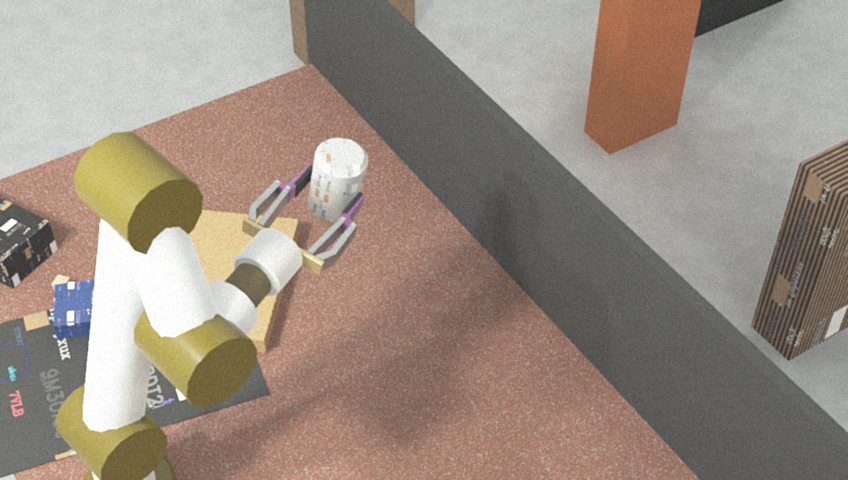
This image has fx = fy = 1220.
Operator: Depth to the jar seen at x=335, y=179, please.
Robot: Approximately 1.47 m.
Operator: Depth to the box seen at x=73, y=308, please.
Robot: Approximately 1.77 m.
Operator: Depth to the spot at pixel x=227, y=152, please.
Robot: Approximately 2.06 m.
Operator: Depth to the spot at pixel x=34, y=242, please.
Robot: Approximately 1.85 m.
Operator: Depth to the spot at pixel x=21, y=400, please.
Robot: Approximately 1.70 m.
